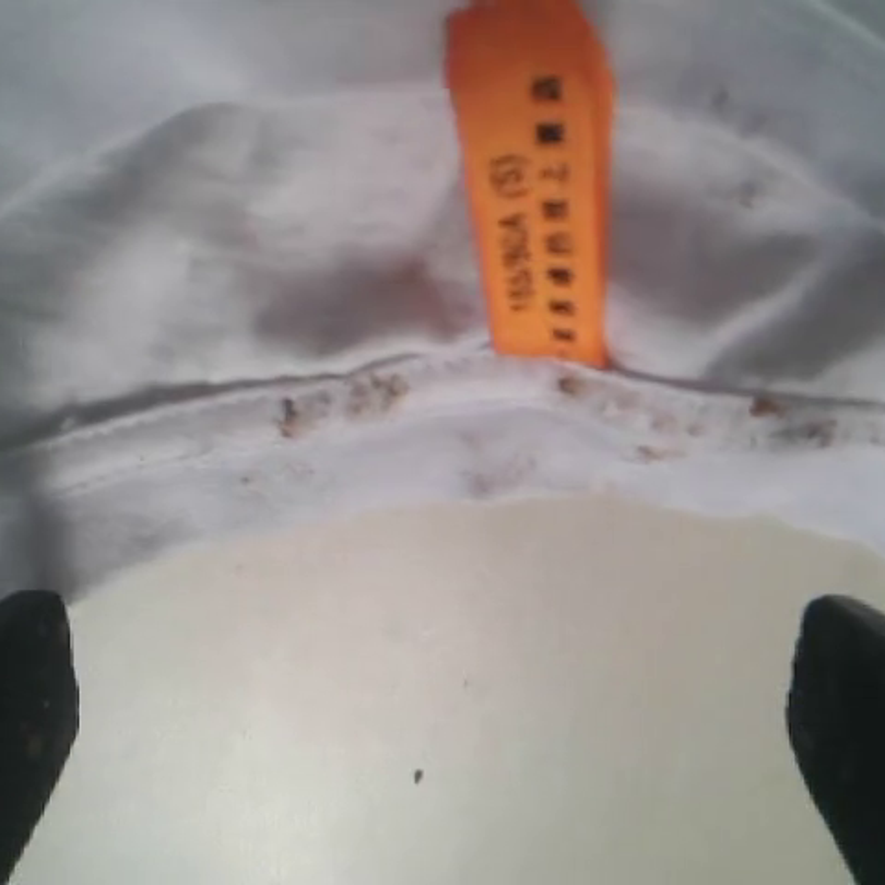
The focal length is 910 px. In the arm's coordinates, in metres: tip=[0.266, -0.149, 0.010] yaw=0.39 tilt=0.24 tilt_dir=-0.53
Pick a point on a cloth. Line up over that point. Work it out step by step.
Cloth: pixel (166, 305)
Spot straight below the gripper: (406, 541)
Gap right in the image ≈ -0.030 m
Gap up in the image ≈ 0.042 m
Image right, in the arm's axes = (cos(yaw), sin(yaw)) = (cos(0.39), sin(0.39)) = (0.925, 0.380)
Image up, in the arm's axes = (-sin(yaw), cos(yaw)) = (-0.380, 0.925)
Move = gap right × image right + gap up × image up = -0.030 × (0.925, 0.380) + 0.042 × (-0.380, 0.925) = (-0.044, 0.027) m
Target = tip + move = (0.266, -0.149) + (-0.044, 0.027) = (0.222, -0.122) m
Distance to move = √((-0.044)² + 0.027²) = 0.052 m
Lined up already (within 0.02 m)? 0.052 ≥ 0.02, so no
